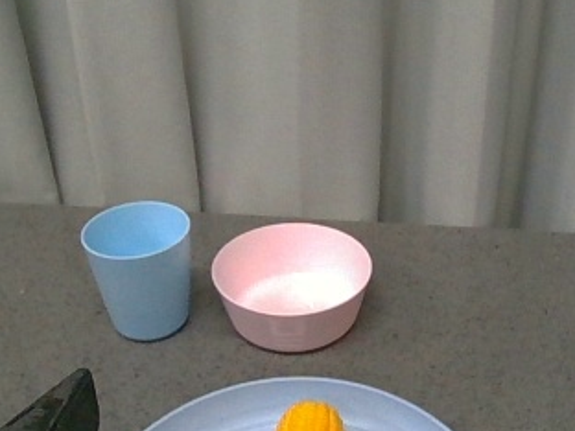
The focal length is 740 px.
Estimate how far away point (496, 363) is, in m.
0.526
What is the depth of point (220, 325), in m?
0.568
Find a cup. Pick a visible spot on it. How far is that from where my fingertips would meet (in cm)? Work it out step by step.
Where the fingertips would meet: pixel (382, 387), depth ≈ 10.0 cm
Cup: pixel (129, 279), depth ≈ 51.2 cm
Forward = object depth − fingertip depth = 51.2 − 10.0 = 41.2 cm
Right of the fingertips ≈ -14.4 cm
Down from the fingertips ≈ 1.7 cm
Total distance = √(forward² + right² + down²) = √(41.2² + (-14.4)² + 1.7²) = 43.7 cm
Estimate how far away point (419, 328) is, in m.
0.564
